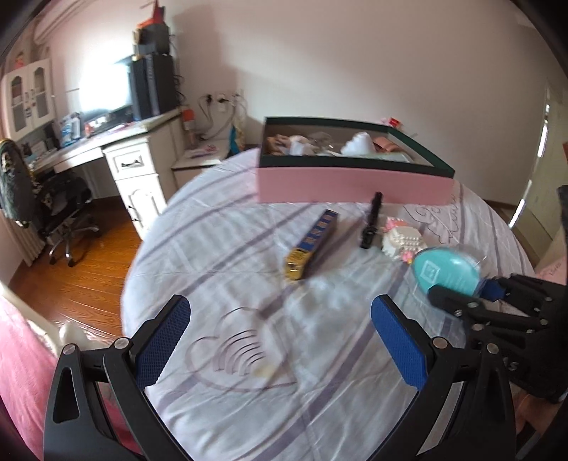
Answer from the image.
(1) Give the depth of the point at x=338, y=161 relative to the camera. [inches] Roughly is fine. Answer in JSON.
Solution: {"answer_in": 9}
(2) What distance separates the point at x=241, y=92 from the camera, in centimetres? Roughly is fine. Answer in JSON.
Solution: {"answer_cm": 115}
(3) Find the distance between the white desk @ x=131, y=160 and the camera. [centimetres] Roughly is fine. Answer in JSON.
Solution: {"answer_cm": 86}
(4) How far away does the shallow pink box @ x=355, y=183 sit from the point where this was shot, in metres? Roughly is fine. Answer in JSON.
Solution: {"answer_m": 0.25}
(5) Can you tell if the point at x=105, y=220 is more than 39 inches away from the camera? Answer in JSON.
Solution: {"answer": true}
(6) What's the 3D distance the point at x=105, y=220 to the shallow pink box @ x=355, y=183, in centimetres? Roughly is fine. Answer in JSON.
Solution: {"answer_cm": 198}
